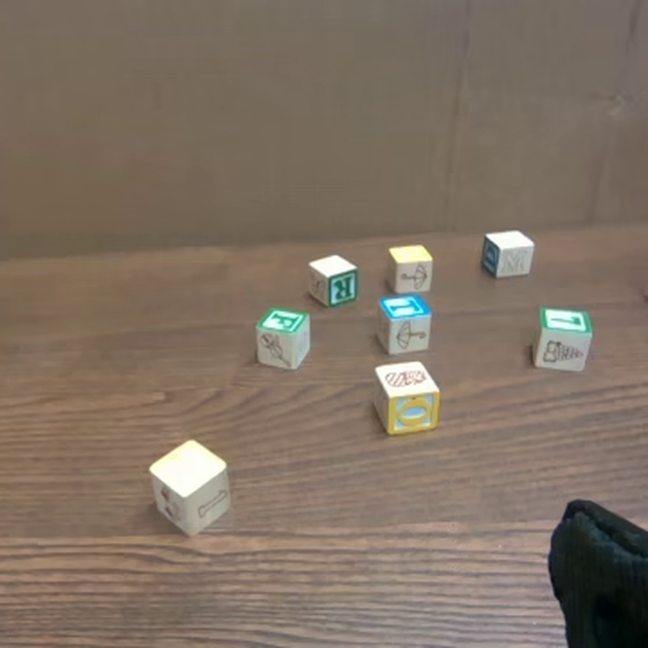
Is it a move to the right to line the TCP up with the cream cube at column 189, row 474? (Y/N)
N
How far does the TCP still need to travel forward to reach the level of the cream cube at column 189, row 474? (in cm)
Approximately 16.2 centimetres.
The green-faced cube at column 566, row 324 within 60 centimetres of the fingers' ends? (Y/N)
Y
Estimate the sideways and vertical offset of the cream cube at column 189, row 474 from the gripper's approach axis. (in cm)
In the end effector's frame, pointing the fingers straight at the cream cube at column 189, row 474 calls for a shift of 2.6 centimetres to the left and 12.5 centimetres down.
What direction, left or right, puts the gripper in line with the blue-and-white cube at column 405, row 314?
Looks like right.
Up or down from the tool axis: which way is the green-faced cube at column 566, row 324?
For pointing at the green-faced cube at column 566, row 324, the required vertical shift in the gripper frame is down.
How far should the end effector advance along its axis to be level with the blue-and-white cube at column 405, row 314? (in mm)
307 millimetres from the fingertips.
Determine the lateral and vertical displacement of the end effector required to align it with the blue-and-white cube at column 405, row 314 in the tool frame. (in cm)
You'd move 11.7 centimetres to the right and 10.3 centimetres down.
